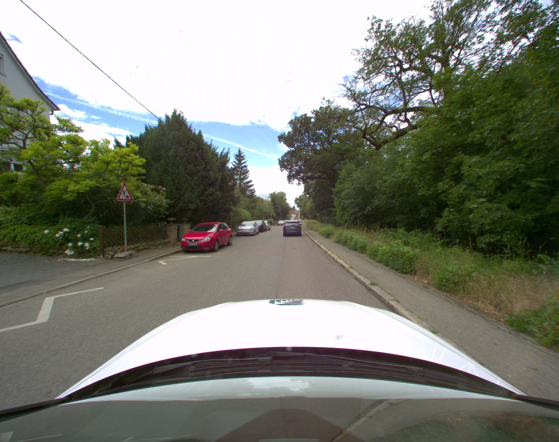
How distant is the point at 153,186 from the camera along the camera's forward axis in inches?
426

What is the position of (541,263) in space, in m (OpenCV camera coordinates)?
(4.79, 0.81, 3.87)

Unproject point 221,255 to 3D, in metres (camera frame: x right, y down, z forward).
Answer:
(-2.63, 1.51, 8.84)

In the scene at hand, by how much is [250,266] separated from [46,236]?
7993mm

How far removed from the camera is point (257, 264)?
7.11 metres

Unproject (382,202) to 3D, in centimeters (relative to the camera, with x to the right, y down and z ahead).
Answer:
(577, -100, 1221)

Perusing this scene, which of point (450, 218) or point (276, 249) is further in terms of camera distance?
point (276, 249)

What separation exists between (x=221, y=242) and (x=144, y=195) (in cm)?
416

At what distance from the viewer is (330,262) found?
7.38m

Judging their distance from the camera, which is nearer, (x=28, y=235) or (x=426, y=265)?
(x=426, y=265)

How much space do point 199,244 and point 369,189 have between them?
11.3m

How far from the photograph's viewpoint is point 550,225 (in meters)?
5.26

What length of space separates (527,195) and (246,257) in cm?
833

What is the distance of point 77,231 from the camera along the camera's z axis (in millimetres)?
7854

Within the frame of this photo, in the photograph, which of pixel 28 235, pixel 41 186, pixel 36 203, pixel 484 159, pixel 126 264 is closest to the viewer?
pixel 484 159

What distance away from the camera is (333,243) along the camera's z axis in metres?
11.9

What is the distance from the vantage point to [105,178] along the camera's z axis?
28.5ft

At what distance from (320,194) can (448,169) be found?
89.5 feet

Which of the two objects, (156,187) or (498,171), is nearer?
(498,171)

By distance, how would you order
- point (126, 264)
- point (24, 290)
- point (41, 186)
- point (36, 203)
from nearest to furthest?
point (24, 290) < point (126, 264) < point (41, 186) < point (36, 203)

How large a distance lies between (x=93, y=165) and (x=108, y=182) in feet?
3.46

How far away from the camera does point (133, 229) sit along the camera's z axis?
10.3 meters

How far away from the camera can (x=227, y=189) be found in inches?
759
